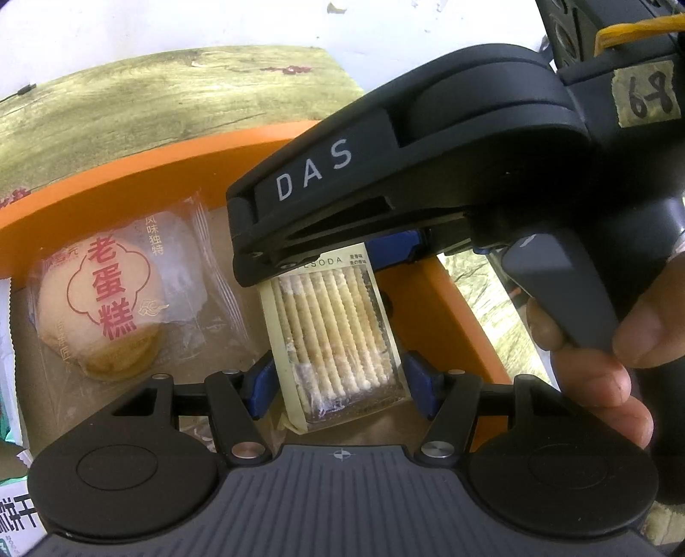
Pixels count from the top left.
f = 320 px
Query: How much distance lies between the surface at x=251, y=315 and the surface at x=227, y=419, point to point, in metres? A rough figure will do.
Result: 0.11
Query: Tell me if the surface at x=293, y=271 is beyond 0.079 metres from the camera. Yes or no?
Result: Yes
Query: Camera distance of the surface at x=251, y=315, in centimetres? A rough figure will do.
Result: 18
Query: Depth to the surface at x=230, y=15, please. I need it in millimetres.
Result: 255
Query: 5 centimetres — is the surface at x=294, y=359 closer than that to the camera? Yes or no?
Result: No
